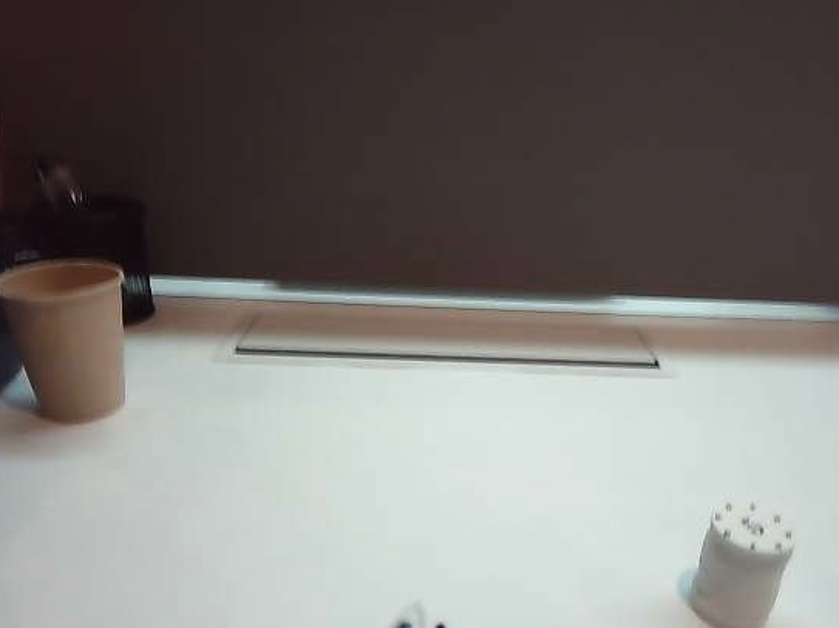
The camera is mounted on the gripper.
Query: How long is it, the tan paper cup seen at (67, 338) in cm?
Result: 11.3 cm
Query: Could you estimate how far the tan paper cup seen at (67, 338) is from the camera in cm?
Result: 45.2 cm
